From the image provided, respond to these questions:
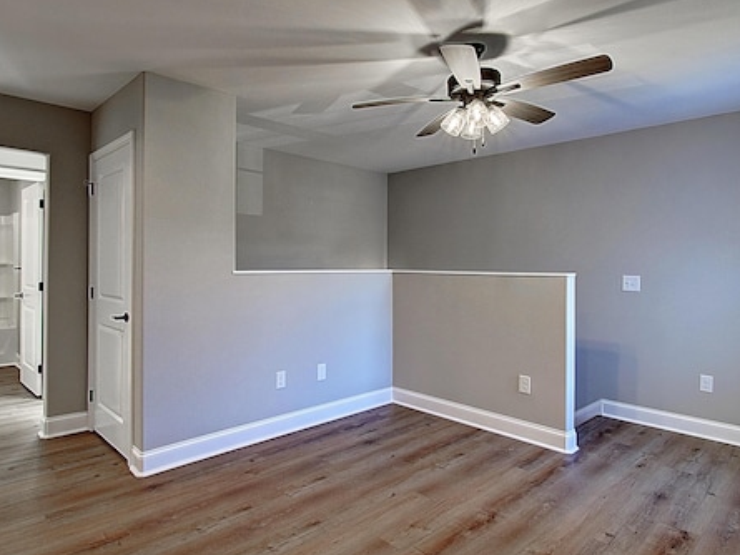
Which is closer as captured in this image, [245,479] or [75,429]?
[245,479]

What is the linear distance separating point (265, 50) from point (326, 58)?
34 cm

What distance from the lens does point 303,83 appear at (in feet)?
10.2

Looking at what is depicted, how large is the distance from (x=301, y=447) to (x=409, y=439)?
79 cm

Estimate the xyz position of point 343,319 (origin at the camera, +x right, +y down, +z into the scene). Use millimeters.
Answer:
(-227, 354, 4171)

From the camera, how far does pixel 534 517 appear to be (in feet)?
8.52

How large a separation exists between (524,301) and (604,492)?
1.32 m

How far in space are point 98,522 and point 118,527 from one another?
0.41ft

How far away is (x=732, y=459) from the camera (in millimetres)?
3412

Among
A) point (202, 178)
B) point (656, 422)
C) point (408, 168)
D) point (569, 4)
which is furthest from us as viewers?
point (408, 168)

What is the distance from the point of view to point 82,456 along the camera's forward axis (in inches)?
128

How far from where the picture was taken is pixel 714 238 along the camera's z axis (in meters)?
3.78

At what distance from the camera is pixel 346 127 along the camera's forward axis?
4.12 metres

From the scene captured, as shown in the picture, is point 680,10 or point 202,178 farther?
point 202,178

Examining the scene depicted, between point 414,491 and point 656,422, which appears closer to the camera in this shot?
point 414,491

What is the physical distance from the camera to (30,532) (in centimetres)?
233

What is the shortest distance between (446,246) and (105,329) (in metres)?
3.49

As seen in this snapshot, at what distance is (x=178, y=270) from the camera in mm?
3110

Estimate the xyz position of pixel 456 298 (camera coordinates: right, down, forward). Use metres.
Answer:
(0.71, 0.17, 4.11)

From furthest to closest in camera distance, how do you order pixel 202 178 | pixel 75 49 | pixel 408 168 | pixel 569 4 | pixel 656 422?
pixel 408 168 → pixel 656 422 → pixel 202 178 → pixel 75 49 → pixel 569 4

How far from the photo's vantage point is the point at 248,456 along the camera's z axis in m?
3.30

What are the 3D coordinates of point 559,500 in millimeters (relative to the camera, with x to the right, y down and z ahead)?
(1036, 1225, 2782)

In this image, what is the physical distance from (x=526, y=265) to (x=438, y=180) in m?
1.41
